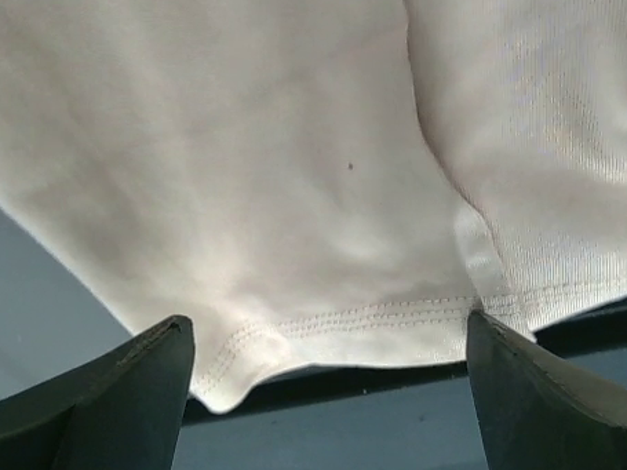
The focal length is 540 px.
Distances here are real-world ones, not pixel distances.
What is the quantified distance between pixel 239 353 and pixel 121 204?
68 millimetres

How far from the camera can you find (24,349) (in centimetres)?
20.8

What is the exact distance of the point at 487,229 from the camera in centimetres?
14.1

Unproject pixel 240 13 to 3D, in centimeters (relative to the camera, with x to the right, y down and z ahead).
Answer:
(-1.6, -4.9, 12.1)

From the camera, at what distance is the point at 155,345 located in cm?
12.0

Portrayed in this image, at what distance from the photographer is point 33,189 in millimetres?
138

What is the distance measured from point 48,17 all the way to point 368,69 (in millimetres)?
72

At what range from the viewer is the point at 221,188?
152mm

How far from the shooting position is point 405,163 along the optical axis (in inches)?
5.30

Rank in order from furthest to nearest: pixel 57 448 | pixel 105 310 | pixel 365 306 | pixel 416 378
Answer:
1. pixel 416 378
2. pixel 105 310
3. pixel 365 306
4. pixel 57 448

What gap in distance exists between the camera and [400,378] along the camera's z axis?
22.0 centimetres

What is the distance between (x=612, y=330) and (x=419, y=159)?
0.415 ft

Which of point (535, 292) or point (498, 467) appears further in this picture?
point (535, 292)

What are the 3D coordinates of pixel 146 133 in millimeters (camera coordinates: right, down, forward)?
(-43, -26, 141)

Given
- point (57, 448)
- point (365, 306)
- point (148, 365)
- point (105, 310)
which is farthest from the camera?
point (105, 310)

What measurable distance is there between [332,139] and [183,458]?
191mm

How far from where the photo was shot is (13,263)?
178 mm

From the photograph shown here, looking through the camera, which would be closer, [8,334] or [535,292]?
[535,292]

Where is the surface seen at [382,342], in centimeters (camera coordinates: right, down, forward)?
(2.3, 3.5, 17.4)

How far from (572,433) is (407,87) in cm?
8.0

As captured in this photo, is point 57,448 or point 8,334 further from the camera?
point 8,334

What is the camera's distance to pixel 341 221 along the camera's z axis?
5.94 inches
